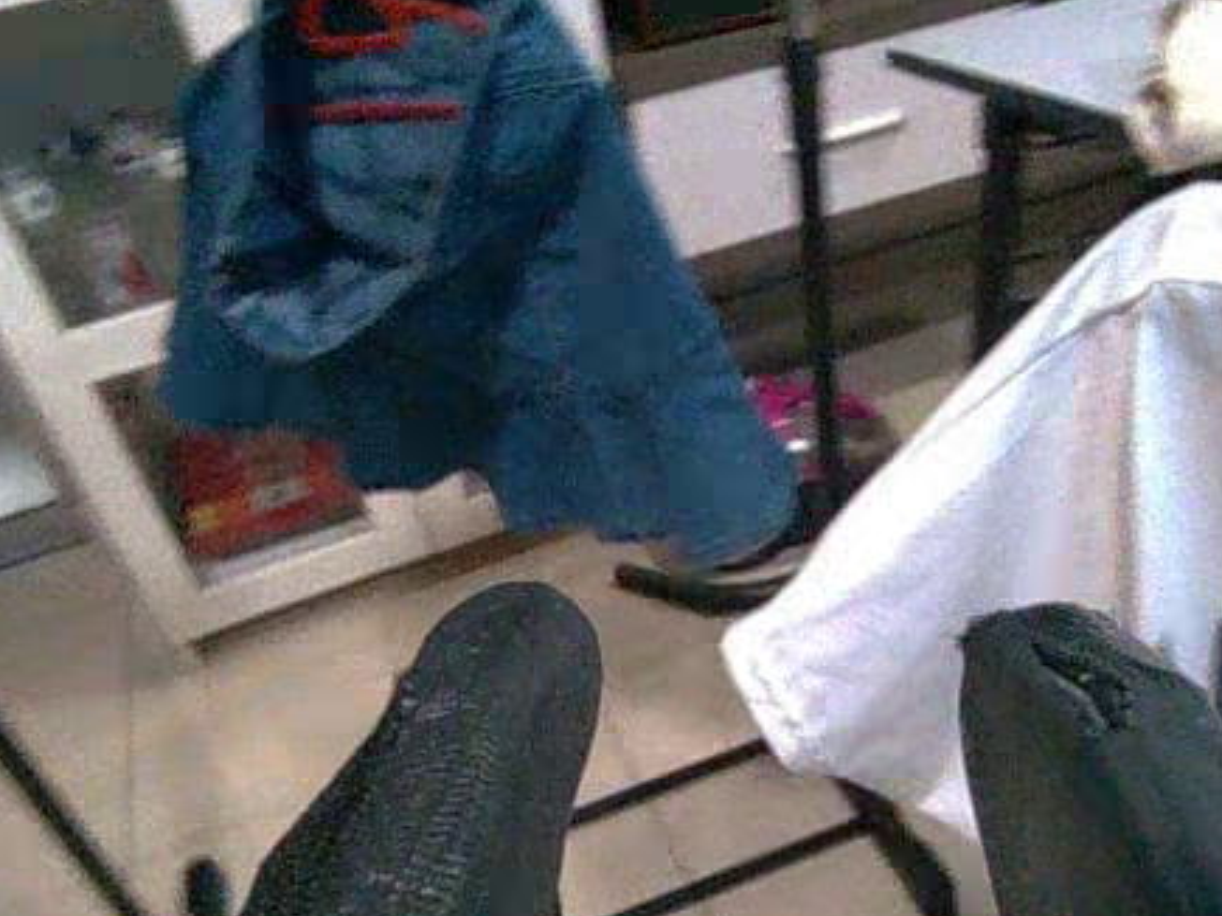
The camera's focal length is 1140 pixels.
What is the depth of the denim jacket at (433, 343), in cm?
75.4
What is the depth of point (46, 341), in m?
1.154
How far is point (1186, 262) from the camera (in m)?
0.316
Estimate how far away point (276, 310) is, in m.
0.699
